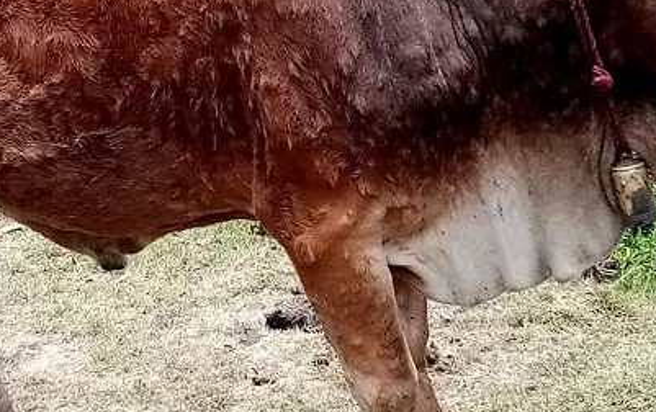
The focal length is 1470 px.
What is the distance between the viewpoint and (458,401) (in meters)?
4.64

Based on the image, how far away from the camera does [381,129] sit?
133 inches

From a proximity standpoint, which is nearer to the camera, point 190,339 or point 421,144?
point 421,144

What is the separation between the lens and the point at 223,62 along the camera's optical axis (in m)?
3.40

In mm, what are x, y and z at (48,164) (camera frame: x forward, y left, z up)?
(3636, 698, 102)

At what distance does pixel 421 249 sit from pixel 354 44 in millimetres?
538

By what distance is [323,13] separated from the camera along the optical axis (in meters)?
3.35

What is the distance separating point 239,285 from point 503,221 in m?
2.01

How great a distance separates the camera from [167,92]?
11.3 ft

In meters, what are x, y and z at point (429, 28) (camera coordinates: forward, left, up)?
(3.39, -0.23, 0.41)

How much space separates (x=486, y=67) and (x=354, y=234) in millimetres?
492

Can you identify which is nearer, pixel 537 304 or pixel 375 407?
pixel 375 407

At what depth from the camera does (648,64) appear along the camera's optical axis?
343cm

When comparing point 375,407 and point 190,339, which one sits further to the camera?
point 190,339

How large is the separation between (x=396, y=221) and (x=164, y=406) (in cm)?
151

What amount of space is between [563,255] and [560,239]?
0.04 metres

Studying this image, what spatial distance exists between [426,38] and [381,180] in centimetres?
34

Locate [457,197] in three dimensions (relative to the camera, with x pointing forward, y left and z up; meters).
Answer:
(3.51, -0.30, 0.02)

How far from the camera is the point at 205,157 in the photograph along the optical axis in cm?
354

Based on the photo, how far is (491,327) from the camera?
5061 mm

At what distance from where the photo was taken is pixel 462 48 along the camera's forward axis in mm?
3407
